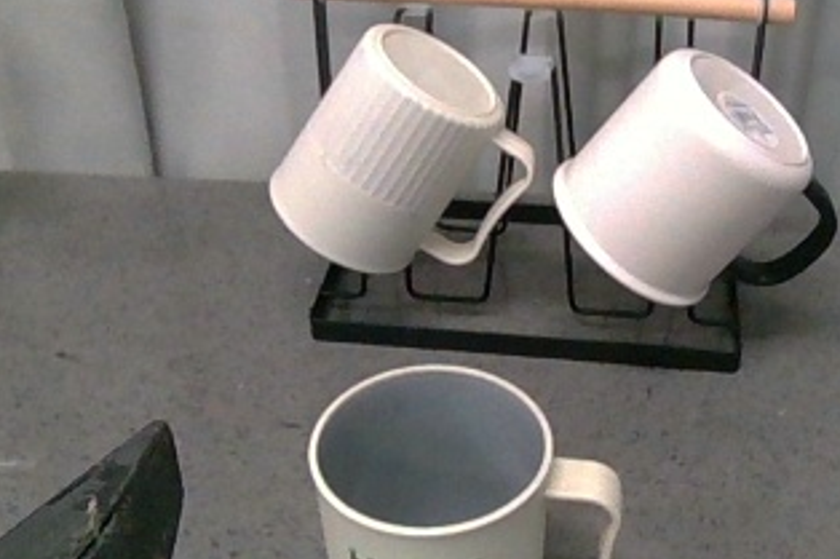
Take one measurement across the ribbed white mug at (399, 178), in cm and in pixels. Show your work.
True span ≈ 11.6 cm
Endpoints: (339, 266), (475, 68)
Apparent span = √((475 − 339)² + (266 − 68)²) = 240 px
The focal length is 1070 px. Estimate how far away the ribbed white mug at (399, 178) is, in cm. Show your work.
Depth = focal length × true span ÷ apparent span = 1070 × 11.6 ÷ 240 = 51.7 cm
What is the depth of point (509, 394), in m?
0.389
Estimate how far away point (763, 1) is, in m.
0.503
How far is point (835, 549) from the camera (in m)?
0.445
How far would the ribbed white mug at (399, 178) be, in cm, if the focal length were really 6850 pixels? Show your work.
Depth = focal length × true span ÷ apparent span = 6850 × 11.6 ÷ 240 = 331.1 cm
